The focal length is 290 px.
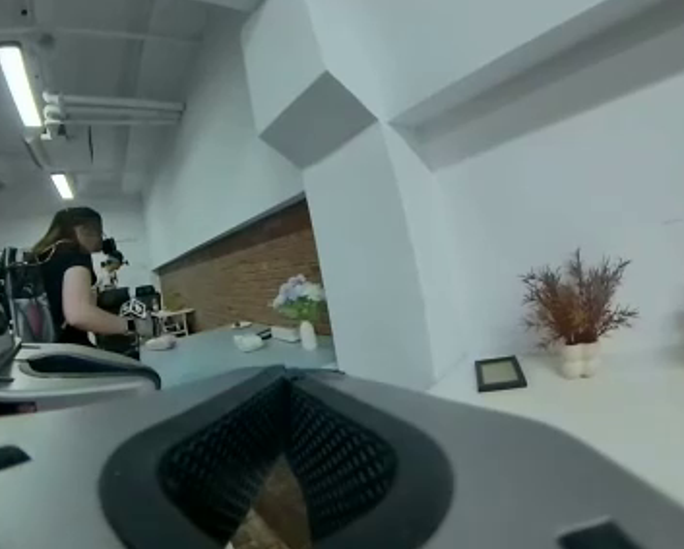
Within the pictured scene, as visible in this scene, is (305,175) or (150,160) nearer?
(305,175)

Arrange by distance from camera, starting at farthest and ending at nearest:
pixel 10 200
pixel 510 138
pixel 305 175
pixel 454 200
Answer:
pixel 10 200
pixel 305 175
pixel 454 200
pixel 510 138

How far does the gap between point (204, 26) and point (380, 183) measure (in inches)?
81.31

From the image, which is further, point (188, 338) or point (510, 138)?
point (188, 338)

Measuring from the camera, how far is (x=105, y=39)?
1400 millimetres

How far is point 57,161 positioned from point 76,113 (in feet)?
4.51

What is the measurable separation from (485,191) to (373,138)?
331mm

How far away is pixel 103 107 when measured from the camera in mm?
1690

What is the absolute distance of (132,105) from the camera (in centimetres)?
183.0

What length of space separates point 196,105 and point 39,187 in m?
4.29

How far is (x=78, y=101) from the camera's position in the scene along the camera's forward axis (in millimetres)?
1496

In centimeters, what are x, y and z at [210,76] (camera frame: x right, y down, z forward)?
(-86.9, -135.1, 158.9)

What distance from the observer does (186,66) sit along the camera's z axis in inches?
75.39

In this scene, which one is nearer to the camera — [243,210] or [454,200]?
[454,200]

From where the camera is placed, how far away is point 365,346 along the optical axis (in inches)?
36.66

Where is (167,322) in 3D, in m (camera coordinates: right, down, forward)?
(-2.043, 0.641, 3.135)

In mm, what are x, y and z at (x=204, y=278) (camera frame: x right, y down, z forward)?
(-1289, 64, 2588)

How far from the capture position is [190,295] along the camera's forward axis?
120.85 inches

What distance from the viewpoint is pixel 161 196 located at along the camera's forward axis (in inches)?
119.45

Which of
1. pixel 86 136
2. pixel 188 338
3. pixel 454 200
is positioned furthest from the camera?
pixel 86 136

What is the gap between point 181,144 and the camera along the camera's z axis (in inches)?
88.31

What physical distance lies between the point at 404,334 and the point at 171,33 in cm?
248.9

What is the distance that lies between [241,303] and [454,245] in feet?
5.26
